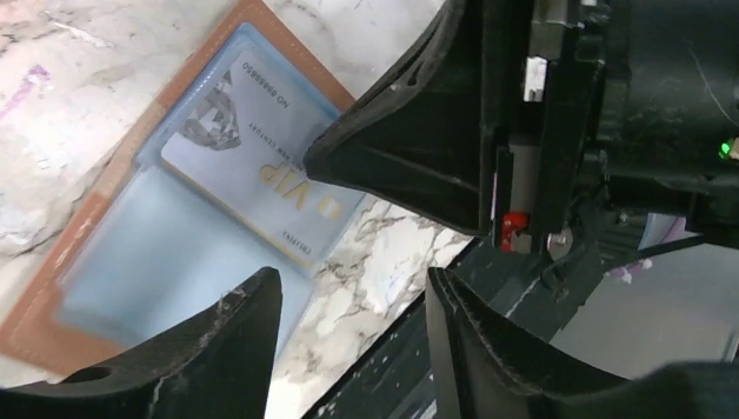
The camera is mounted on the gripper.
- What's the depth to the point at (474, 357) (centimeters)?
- around 9.0 centimeters
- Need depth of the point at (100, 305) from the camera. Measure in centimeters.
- around 19.7 centimeters
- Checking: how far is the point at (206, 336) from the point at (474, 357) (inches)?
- around 1.9 inches
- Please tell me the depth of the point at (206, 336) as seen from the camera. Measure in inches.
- around 3.6 inches
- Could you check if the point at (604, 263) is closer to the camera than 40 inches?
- yep
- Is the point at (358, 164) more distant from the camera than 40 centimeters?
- nope
